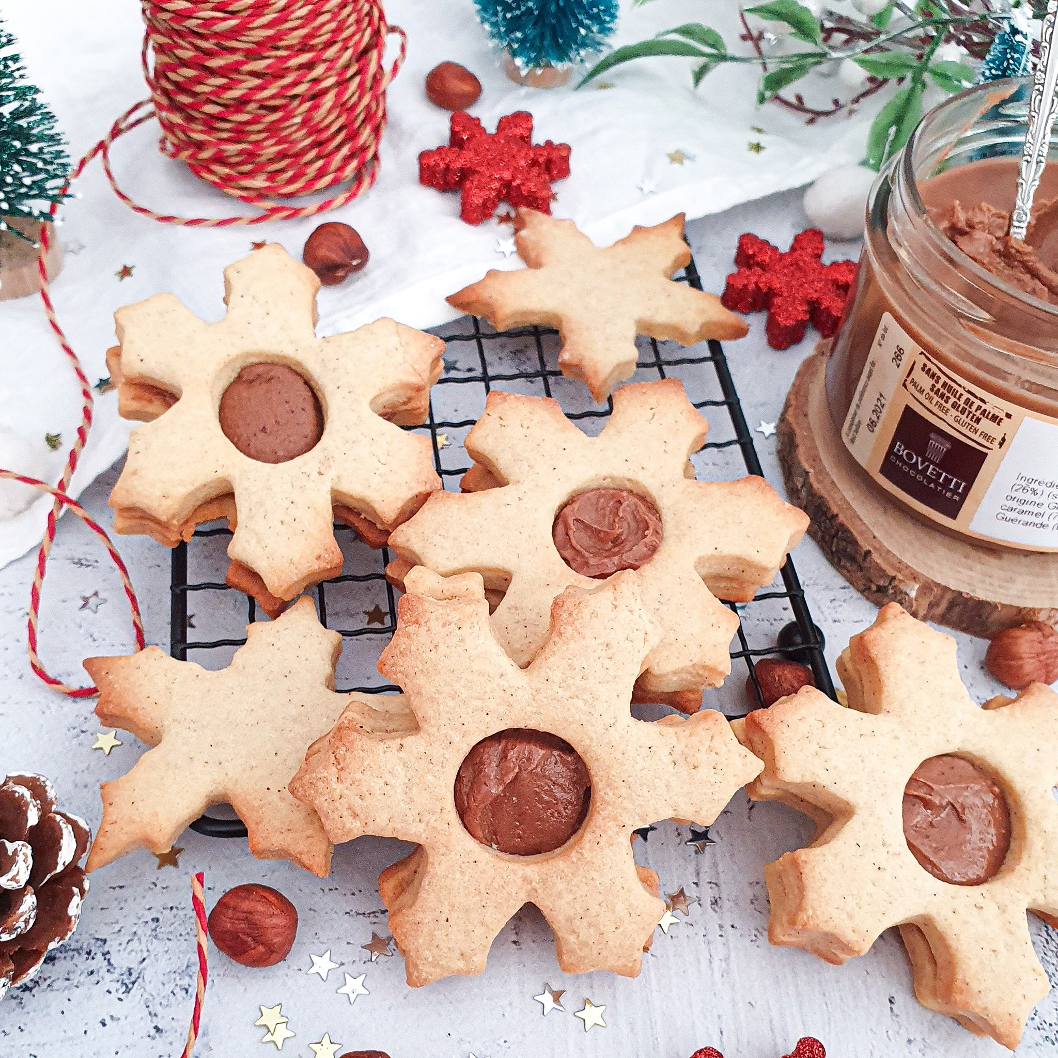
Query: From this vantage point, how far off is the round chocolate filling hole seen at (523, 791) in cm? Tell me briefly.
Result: Roughly 34.2 centimetres.
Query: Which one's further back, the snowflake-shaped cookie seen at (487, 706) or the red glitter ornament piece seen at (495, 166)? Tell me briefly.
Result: The red glitter ornament piece, I'd say.
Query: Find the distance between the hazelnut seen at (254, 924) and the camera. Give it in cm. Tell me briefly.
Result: It's about 35.0 centimetres away.
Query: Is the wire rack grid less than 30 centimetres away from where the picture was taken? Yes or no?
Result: No.
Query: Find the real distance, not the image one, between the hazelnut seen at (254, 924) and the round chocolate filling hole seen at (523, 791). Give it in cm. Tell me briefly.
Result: About 6.2 centimetres, straight-line.
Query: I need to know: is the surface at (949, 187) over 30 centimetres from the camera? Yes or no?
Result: Yes.
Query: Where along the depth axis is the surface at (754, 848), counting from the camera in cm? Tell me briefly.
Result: It's 37.4 centimetres away.
